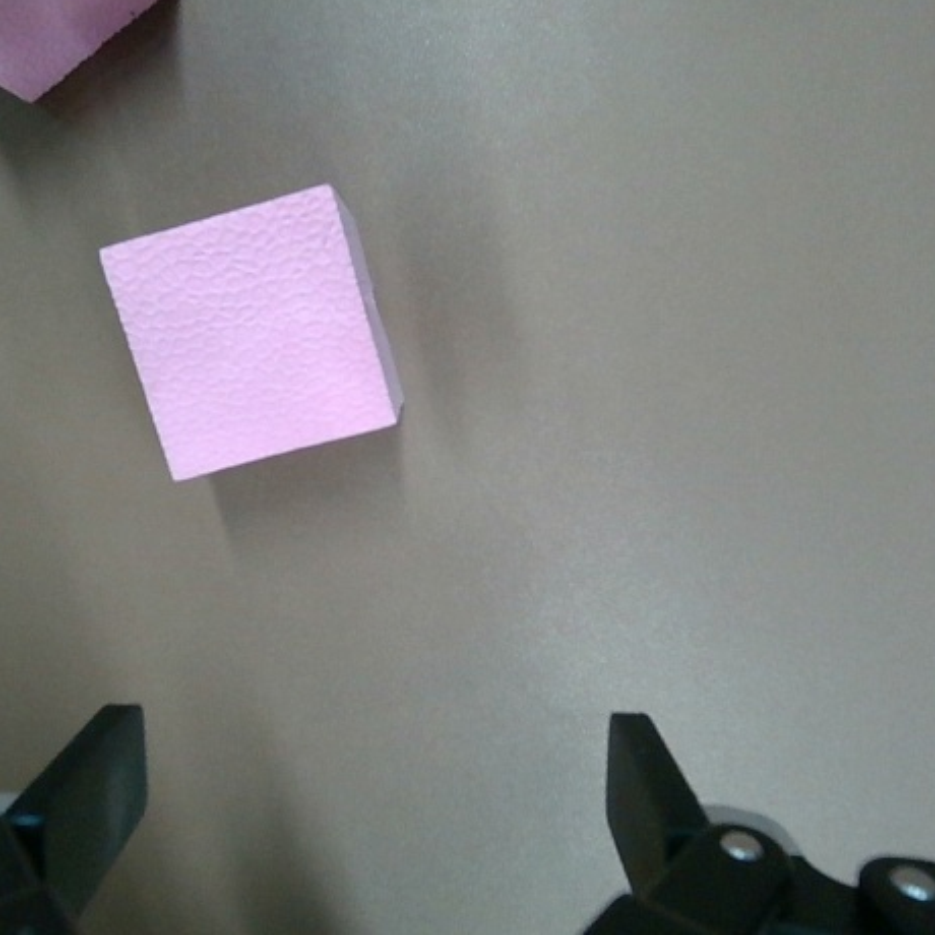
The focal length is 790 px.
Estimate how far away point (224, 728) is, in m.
0.278
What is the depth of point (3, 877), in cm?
9.5
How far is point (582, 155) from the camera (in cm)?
24.2
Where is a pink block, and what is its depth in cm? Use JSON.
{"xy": [246, 305], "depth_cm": 19.1}
